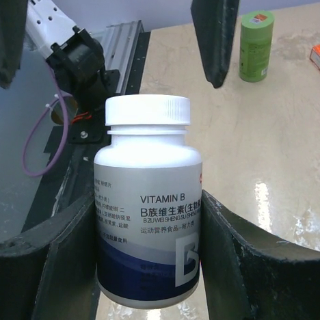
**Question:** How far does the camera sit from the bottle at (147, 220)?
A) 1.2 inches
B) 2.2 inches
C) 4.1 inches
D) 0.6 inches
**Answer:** C

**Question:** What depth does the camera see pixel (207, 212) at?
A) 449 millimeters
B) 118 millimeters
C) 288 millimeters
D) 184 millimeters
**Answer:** B

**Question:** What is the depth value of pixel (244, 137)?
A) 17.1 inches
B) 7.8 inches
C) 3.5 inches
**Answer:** A

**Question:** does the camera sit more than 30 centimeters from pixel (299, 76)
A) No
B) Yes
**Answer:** B

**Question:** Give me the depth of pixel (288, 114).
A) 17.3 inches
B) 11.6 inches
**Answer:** A

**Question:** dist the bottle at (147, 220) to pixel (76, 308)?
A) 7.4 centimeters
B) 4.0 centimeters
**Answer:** B

